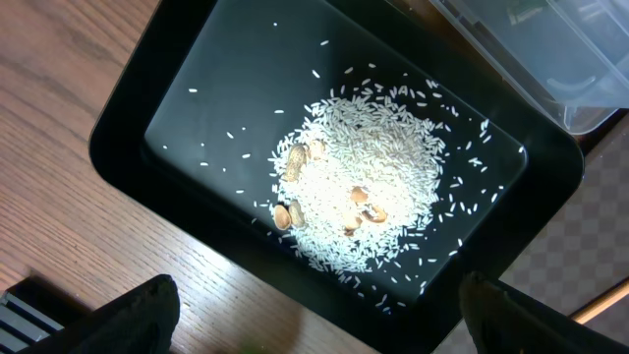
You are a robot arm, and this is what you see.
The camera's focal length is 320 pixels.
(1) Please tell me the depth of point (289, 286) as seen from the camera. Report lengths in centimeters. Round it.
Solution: 22
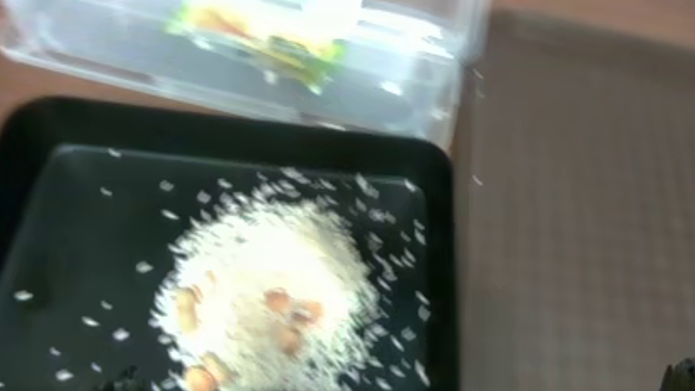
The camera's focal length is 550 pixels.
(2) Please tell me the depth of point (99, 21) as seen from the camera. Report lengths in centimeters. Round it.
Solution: 37
